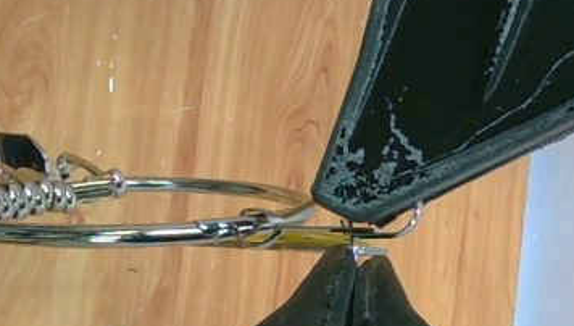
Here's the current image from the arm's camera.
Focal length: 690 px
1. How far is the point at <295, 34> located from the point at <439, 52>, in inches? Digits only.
15.1
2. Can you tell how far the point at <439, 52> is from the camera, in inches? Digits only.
4.7
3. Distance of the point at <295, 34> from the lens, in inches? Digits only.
19.5
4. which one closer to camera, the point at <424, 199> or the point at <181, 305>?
point at <424, 199>
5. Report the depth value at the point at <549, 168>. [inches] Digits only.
28.9
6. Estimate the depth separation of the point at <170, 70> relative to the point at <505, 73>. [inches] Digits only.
12.3
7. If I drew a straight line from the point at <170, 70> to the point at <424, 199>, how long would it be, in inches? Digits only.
12.6
